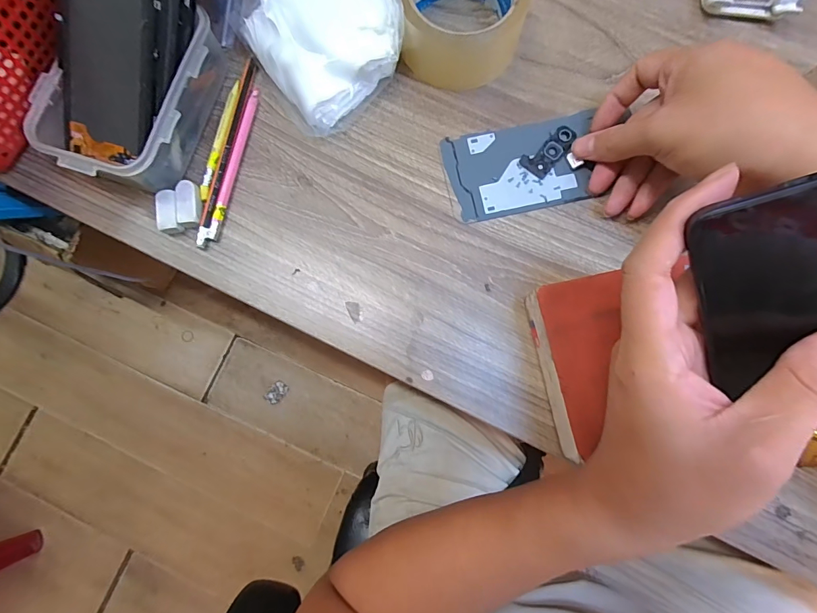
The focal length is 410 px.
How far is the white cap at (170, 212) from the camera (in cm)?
31.0
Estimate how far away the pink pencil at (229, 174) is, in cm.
32.1
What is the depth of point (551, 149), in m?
0.31
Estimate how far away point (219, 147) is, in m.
0.32
